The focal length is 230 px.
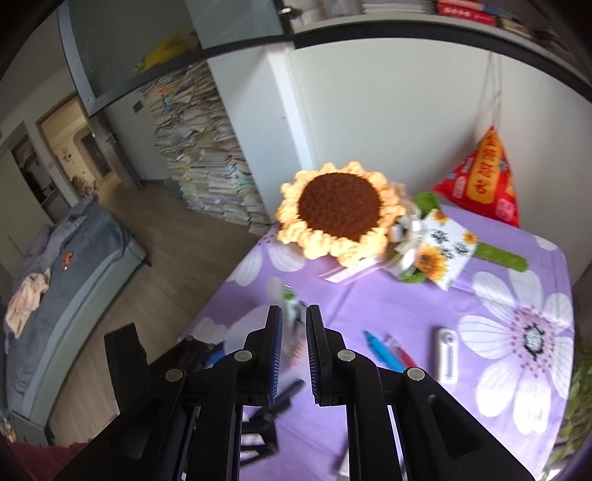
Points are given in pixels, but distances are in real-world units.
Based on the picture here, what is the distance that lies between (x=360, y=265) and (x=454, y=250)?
14.0 cm

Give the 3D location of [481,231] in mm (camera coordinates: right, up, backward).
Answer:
(318, 37, -290)

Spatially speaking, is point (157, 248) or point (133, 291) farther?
point (157, 248)

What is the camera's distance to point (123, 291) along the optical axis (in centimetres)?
122.2

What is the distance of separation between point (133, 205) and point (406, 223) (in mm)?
2917

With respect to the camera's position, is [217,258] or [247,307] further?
[217,258]

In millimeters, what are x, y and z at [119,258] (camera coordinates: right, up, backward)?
(-1059, -31, -1090)

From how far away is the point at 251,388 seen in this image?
0.225ft

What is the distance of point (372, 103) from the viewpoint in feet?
1.49

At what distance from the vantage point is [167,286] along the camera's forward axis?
1.16 metres

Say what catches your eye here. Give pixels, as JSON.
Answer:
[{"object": "cup", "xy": [244, 329]}]

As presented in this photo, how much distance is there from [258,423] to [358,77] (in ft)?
2.13

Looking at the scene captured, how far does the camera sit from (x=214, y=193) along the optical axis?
1.26 metres

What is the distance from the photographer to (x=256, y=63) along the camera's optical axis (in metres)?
0.44

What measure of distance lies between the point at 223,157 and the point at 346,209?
2.858ft

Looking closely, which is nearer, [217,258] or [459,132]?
[459,132]

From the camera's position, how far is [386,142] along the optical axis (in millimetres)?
519

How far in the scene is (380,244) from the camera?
30.8 cm
